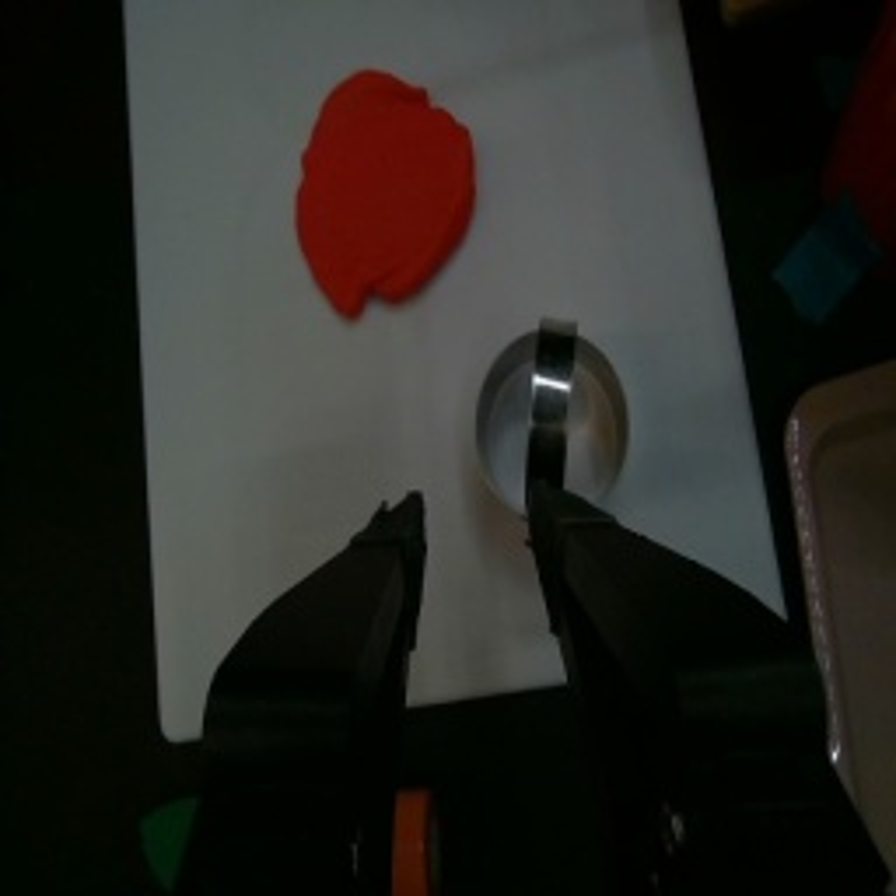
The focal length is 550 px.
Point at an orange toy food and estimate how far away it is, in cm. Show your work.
Position in the image: (386, 190)
Edge pixels: (305, 170), (464, 234)
Span in the image = sqrt((464 - 305)^2 + (234 - 170)^2) = 171 px
Actual span: about 7.6 cm
Depth = focal length * actual span / span in the image = 550 * 7.6 / 171 = 24.4 cm
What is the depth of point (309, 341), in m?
0.24
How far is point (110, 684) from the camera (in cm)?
24.8
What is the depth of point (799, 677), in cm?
7.1
